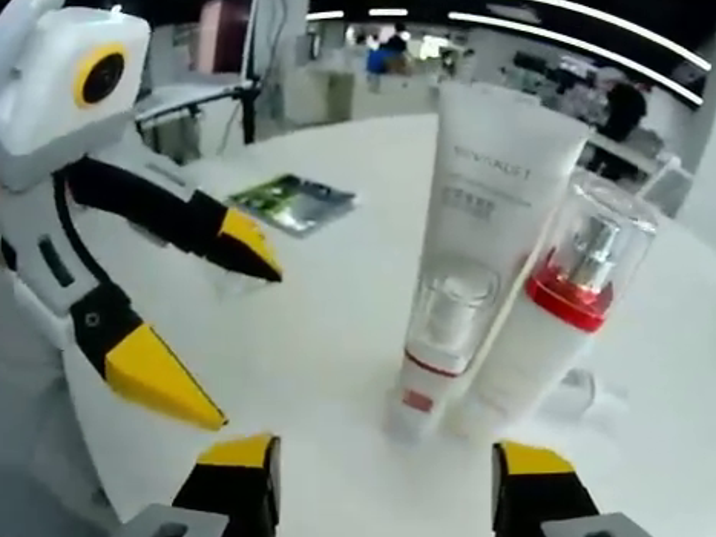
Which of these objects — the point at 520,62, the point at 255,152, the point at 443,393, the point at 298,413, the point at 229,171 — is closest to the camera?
the point at 443,393

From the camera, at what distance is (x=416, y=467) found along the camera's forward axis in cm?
16.9

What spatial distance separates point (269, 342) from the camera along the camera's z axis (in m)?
0.241

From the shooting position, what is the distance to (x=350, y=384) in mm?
216

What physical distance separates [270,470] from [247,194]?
1.369ft

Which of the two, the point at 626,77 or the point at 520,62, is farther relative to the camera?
the point at 520,62

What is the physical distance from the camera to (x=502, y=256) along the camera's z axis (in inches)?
4.91

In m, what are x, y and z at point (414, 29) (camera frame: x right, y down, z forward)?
(0.654, -3.192, 3.400)

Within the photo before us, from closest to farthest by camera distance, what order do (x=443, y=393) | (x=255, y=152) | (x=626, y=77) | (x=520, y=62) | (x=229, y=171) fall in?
(x=443, y=393), (x=229, y=171), (x=255, y=152), (x=626, y=77), (x=520, y=62)

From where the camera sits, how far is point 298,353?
0.771 feet

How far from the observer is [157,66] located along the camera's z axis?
107.99 inches

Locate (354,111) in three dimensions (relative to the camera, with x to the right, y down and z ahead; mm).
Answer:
(-53, -1441, 2721)

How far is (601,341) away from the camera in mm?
252

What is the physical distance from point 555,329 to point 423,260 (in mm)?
70

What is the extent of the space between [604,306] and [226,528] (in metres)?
0.142

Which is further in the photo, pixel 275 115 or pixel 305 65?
pixel 275 115

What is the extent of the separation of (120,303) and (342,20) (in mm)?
4931

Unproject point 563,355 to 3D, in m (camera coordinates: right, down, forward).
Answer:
(0.085, 0.035, 0.111)

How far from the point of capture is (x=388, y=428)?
190 millimetres

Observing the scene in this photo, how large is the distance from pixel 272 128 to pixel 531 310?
3701mm

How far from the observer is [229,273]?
30.2 cm

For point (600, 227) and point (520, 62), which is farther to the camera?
point (520, 62)

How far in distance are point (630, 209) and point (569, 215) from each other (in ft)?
0.085
